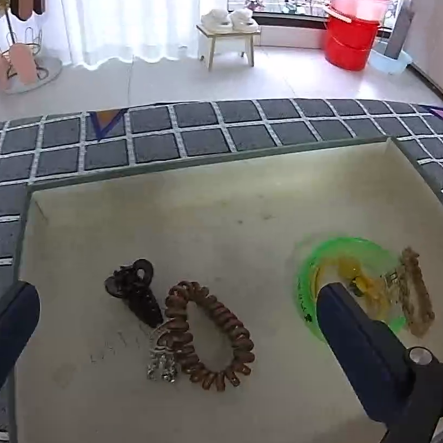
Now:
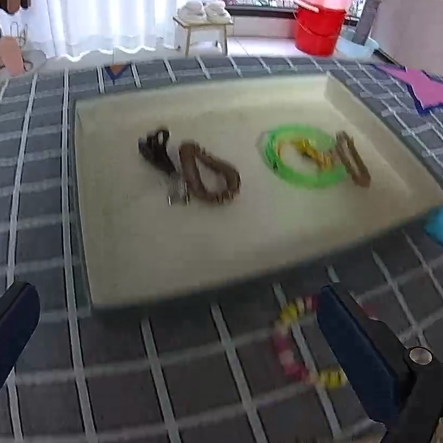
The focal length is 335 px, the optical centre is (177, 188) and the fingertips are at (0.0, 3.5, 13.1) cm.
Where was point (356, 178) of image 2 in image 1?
[415, 325]
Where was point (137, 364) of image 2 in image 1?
out of view
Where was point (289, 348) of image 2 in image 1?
out of view
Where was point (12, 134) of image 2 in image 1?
out of view
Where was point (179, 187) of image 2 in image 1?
[161, 360]
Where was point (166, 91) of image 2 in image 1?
[163, 173]
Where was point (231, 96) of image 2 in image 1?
[256, 177]
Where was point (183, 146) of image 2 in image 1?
[173, 292]
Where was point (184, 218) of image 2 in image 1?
[166, 406]
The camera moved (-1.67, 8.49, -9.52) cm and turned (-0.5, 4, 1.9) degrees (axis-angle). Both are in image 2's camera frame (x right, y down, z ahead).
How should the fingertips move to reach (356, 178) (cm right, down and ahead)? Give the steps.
In image 1: (415, 325)
Lens distortion: too large to triangulate
Estimated depth ≈ 25.9 cm
Right of the camera ≈ 15.5 cm
Down from the camera ≈ -0.8 cm
From the fingertips = (right, down, depth) − fingertips = (15.5, -0.8, 25.9) − (0.0, 3.5, 13.1) = (15.5, -4.3, 12.8) cm
Between the fingers? no
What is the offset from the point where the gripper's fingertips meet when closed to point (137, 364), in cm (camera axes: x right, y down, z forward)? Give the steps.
In image 1: out of view, so can't triangulate
Estimated depth ≈ 16.9 cm
Right of the camera ≈ -2.3 cm
Down from the camera ≈ 9.9 cm
From the fingertips = (right, down, depth) − fingertips = (-2.3, 9.9, 16.9) − (0.0, 3.5, 13.1) = (-2.3, 6.4, 3.8) cm
Between the fingers? no
